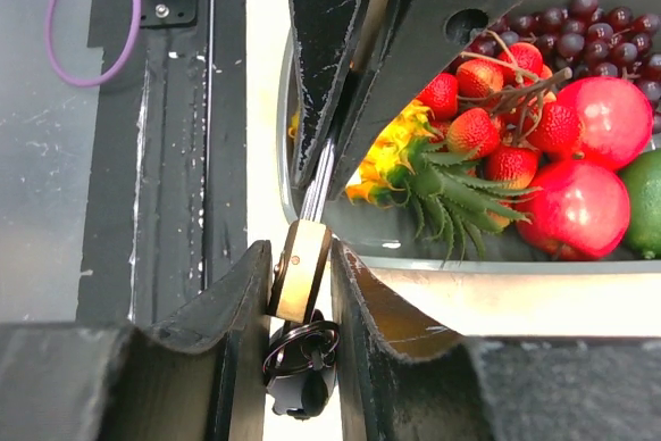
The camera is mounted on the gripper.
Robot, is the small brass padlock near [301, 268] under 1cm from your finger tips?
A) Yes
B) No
B)

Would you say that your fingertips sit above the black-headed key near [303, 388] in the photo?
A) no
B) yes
B)

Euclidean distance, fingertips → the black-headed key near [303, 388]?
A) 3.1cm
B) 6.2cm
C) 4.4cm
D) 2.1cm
C)

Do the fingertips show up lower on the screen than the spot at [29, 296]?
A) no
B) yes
A)

